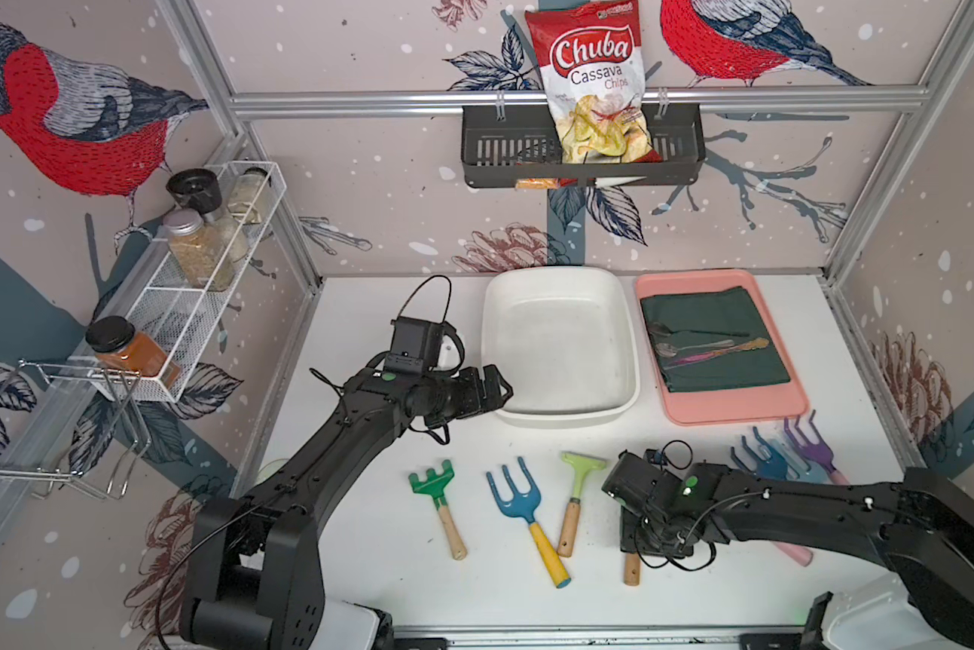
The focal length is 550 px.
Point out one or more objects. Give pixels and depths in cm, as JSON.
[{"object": "iridescent knife", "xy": [759, 341], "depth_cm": 110.0}, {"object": "dark green cloth", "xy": [734, 311], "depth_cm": 115.3}, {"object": "silver spoon", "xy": [665, 350], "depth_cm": 106.9}, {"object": "pink tray", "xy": [753, 403], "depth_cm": 101.4}, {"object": "dark green small rake", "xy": [435, 485], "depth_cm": 92.0}]
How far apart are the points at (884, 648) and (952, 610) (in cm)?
18.8
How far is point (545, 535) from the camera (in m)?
0.861
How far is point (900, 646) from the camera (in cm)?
55.2
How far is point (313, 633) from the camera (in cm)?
46.7
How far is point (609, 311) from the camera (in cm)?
115.8
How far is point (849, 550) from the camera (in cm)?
49.4
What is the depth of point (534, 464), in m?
0.932
